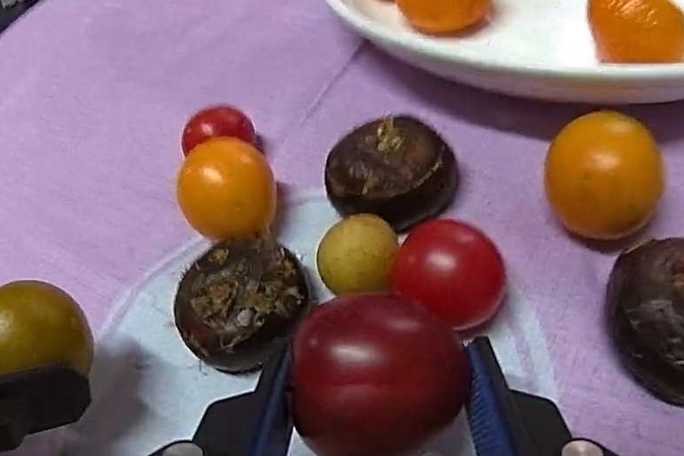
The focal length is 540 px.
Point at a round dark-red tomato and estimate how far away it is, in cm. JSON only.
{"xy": [379, 379], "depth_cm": 10.0}
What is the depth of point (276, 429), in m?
0.09
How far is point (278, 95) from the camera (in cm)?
23.6
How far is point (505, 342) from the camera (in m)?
0.14
